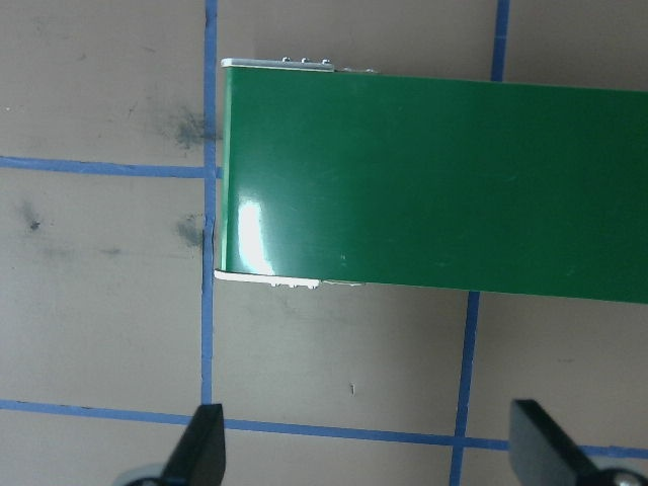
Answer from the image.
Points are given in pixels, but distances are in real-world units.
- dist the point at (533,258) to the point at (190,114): 303 mm
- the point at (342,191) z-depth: 341 mm
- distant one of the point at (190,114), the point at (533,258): The point at (190,114)
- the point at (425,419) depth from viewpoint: 436 mm
